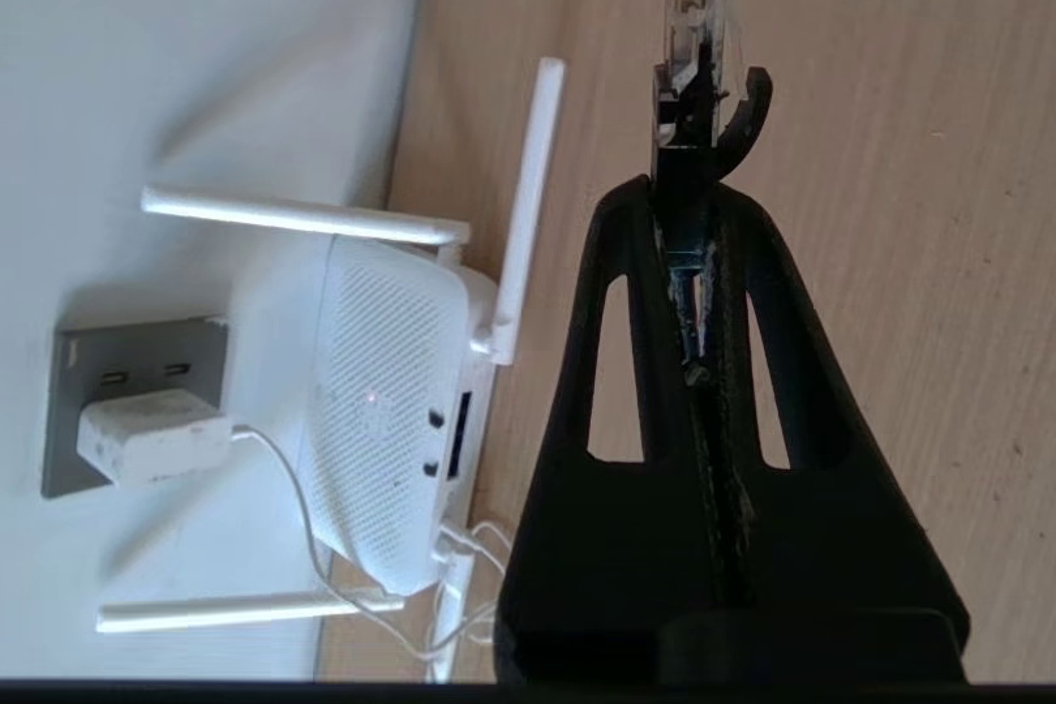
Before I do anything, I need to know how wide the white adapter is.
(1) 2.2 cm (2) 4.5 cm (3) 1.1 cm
2
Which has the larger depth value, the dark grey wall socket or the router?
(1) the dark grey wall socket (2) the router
2
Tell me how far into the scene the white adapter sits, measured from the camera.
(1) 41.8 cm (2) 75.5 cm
1
